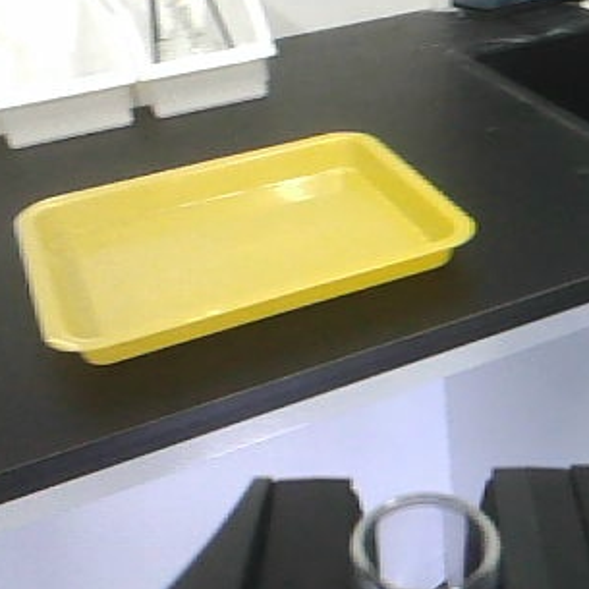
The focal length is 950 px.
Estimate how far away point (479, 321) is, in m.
0.712
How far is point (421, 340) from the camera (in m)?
0.696
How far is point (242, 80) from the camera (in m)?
1.098
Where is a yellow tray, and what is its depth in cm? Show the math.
Pixel: (149, 263)
Endpoints: (31, 293), (437, 191)
Apparent size = √((437 − 31)² + (293 − 191)²) = 419 px
Real size ≈ 33.4 cm
Distance from the camera = focal length × real size ÷ apparent size = 950 × 33.4 ÷ 419 = 75.7 cm
